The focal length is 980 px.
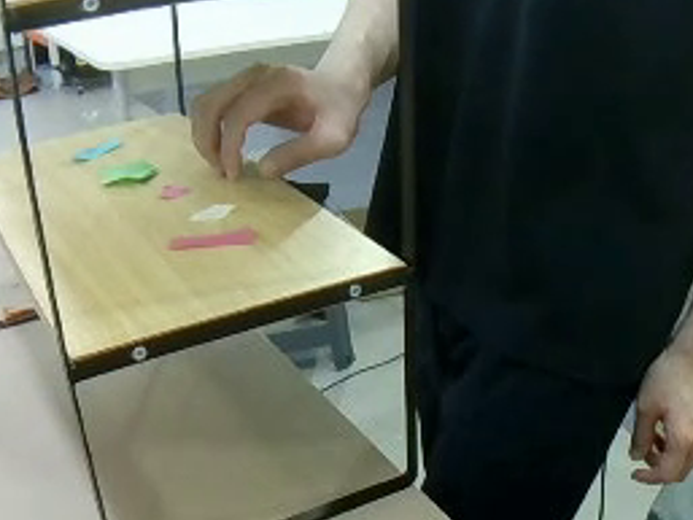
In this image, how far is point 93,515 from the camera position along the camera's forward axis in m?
0.619

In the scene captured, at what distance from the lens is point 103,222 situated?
2.163 feet

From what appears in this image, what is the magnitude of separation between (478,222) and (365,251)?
0.661 ft

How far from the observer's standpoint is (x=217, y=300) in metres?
0.541

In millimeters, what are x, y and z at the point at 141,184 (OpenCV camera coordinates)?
(-153, -59, 718)

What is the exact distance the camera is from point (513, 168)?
721 mm

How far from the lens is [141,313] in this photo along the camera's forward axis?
1.743 ft

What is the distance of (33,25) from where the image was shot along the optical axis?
0.434m

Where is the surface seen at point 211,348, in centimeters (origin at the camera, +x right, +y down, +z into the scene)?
(-11.4, 7.3, 81.3)

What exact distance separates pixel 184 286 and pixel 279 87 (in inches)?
8.52

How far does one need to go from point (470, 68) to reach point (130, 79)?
4.452 feet

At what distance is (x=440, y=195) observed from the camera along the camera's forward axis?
2.662 ft

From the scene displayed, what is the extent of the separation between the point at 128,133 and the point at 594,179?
0.400 meters

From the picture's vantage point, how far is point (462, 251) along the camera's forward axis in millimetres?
801

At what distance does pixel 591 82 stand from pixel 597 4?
0.188 feet

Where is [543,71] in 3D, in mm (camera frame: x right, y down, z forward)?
(137, -137, 679)

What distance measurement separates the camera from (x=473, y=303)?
2.640ft

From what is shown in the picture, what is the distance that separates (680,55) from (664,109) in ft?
0.136
